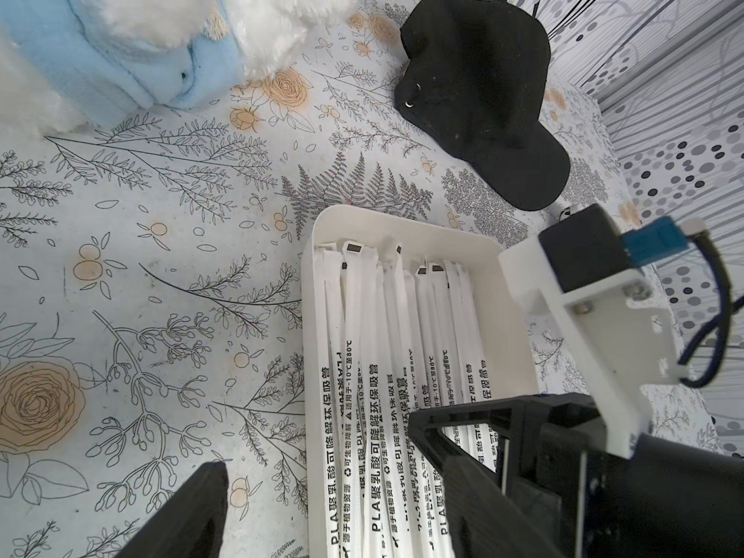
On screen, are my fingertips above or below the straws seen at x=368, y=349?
Below.

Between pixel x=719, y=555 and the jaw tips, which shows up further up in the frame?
The jaw tips.

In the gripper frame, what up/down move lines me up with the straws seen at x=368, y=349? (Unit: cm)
4.9 centimetres down.

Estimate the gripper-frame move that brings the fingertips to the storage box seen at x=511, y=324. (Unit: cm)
15.0 centimetres to the right, 5.7 centimetres down, 16.4 centimetres forward.

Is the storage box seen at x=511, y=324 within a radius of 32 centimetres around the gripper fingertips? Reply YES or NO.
YES.

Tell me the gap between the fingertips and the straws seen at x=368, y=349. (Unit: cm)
13.5 centimetres.

